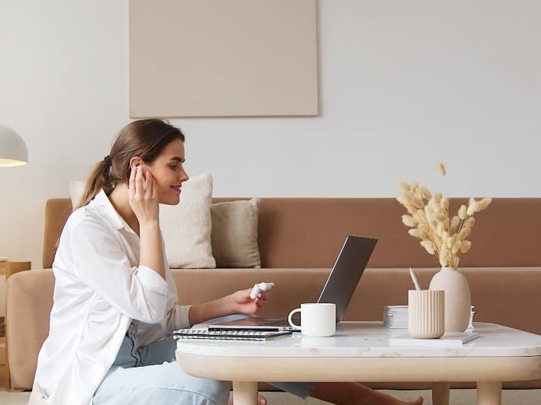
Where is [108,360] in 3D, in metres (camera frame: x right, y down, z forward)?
(-0.42, 0.41, 2.04)

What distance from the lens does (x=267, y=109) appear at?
3.99 metres

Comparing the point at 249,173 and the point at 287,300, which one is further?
the point at 249,173

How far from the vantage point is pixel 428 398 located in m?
2.86

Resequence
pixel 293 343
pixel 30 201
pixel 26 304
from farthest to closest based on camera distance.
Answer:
pixel 30 201 → pixel 26 304 → pixel 293 343

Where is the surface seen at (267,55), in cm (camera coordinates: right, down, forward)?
(-2, -74, 400)

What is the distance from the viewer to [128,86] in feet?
13.2

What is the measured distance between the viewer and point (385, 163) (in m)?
4.02

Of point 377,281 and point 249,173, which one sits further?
point 249,173

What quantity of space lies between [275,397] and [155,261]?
43.2 inches

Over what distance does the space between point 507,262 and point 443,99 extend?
2.88ft

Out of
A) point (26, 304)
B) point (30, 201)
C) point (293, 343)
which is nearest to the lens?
point (293, 343)

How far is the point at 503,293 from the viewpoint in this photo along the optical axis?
3104mm

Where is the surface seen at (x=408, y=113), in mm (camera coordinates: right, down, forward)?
(687, -447, 4036)

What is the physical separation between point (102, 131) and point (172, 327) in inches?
74.5

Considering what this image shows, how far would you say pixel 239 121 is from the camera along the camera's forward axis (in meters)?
4.01

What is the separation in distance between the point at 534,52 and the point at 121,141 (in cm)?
262

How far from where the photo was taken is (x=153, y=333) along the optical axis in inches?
89.8

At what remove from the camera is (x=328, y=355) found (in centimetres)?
163

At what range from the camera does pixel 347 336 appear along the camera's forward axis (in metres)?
1.87

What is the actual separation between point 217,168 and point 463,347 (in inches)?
98.5

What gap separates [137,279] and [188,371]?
0.37 meters

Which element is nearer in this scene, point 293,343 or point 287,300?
point 293,343
